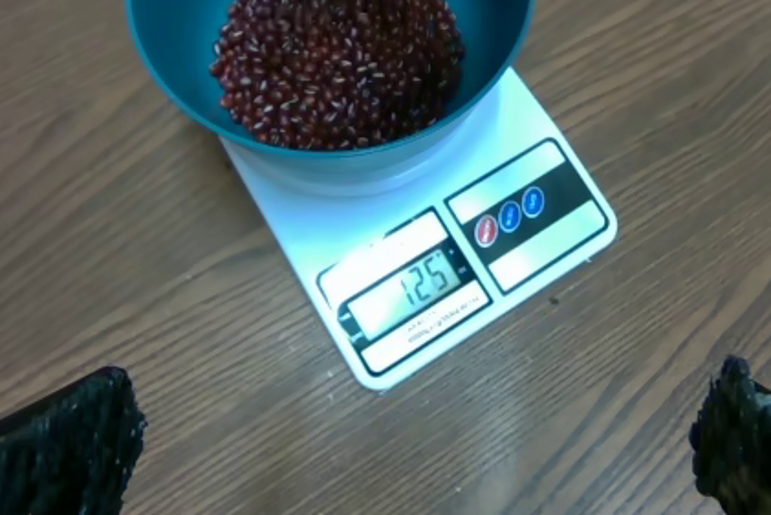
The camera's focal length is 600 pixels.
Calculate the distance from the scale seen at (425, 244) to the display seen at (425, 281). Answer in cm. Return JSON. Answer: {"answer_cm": 1.8}
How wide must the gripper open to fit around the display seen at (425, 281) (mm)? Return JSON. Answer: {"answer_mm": 21}
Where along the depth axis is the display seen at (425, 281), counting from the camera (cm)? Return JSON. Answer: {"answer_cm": 29.0}
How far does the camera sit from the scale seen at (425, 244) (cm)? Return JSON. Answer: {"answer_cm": 29.4}
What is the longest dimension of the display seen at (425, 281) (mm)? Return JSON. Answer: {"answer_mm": 54}
